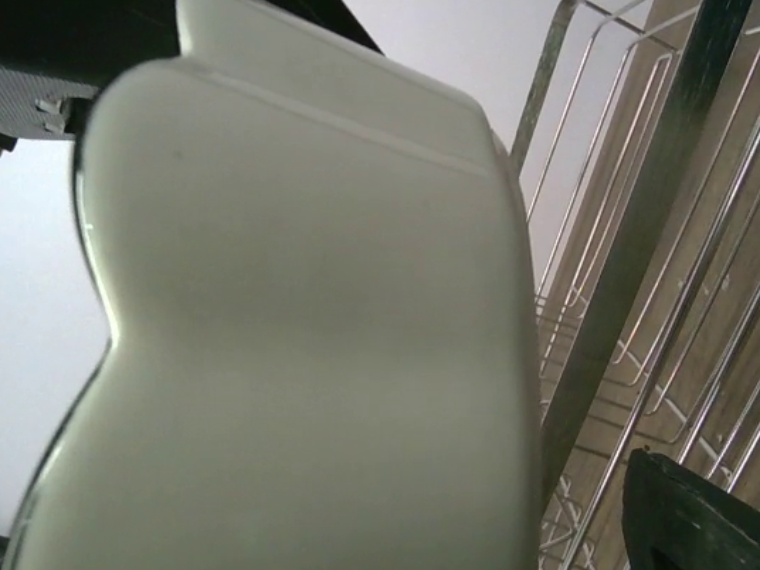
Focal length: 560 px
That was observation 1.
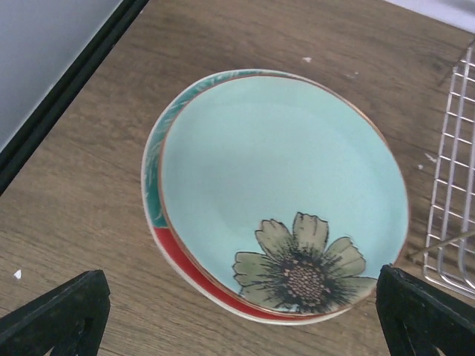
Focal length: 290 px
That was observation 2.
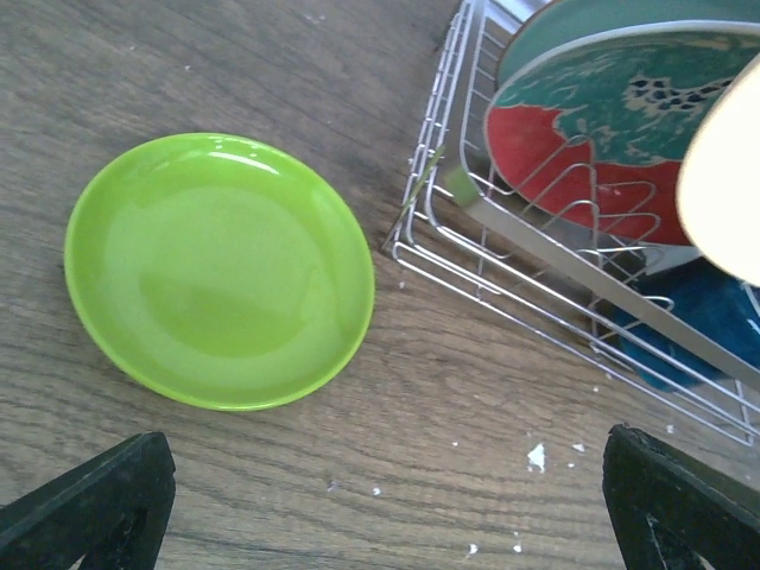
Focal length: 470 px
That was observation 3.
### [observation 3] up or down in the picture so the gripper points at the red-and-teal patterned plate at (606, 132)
up

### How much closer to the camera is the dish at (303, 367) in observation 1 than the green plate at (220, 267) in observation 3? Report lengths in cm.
19.5 centimetres

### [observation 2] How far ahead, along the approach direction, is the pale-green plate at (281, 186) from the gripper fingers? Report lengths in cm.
about 14.8 centimetres

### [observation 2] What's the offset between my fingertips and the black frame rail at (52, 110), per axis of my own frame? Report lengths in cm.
20.4 centimetres left, then 0.9 centimetres up, then 24.1 centimetres forward

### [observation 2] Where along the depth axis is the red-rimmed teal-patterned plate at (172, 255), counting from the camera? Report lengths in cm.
about 18.9 centimetres

